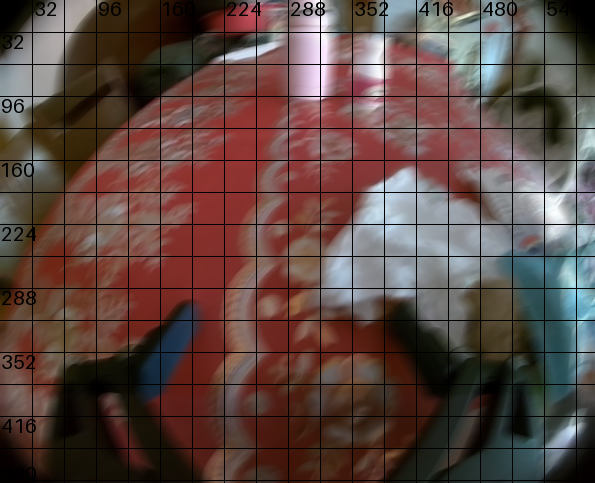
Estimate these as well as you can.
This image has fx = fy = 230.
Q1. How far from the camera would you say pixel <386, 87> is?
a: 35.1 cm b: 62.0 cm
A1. a

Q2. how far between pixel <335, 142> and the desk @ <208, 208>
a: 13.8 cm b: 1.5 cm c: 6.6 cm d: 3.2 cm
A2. a

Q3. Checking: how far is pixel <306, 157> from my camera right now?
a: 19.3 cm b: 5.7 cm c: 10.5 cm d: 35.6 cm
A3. a

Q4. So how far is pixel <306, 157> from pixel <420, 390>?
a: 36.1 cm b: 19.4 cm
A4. b

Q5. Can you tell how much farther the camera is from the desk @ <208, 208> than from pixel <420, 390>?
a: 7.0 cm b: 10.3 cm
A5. a

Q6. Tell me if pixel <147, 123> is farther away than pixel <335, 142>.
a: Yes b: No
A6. a

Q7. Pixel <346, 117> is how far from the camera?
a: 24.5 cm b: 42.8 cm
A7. a

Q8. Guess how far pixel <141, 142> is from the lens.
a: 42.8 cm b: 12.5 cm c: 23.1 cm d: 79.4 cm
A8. c

